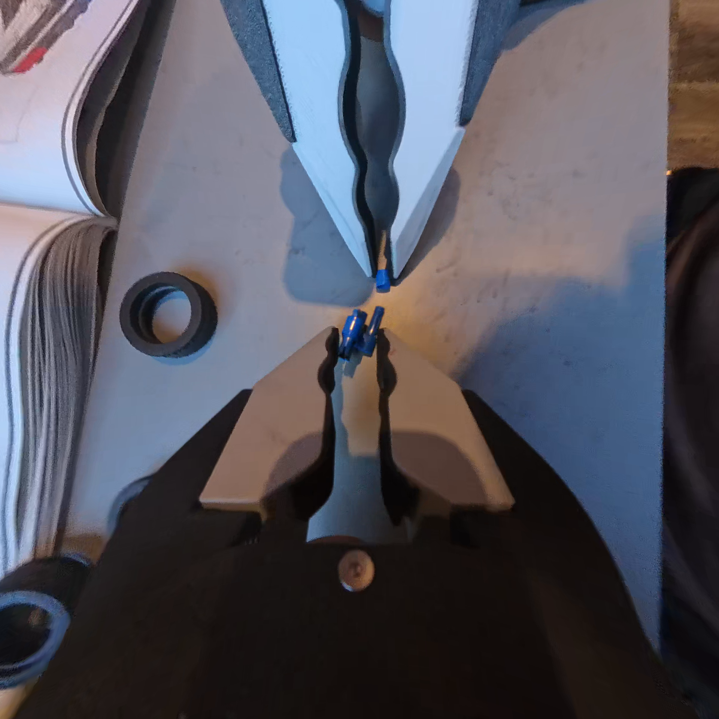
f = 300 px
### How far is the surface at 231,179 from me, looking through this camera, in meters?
Approx. 0.165 meters.

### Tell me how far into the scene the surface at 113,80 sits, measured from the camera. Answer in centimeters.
Approx. 15.5 centimeters.

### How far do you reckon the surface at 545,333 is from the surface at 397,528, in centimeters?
Approx. 12.1 centimeters.

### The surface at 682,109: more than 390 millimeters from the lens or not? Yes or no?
Yes.

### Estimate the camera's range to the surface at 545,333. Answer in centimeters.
Approx. 15.0 centimeters.

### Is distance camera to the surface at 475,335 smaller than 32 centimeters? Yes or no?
Yes.

